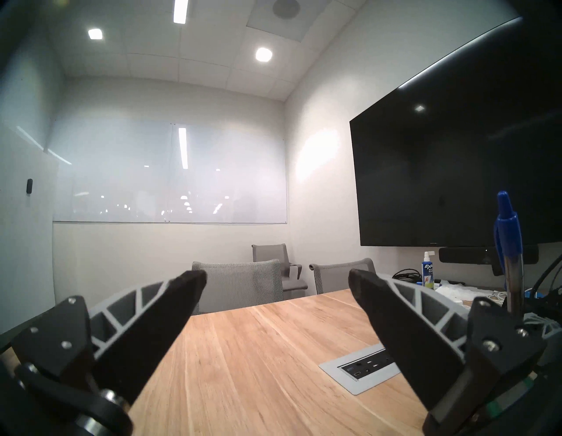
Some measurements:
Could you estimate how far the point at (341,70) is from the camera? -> 1.83 m, roughly.
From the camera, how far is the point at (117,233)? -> It's 2.09 m away.
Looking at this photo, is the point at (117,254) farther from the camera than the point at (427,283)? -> Yes
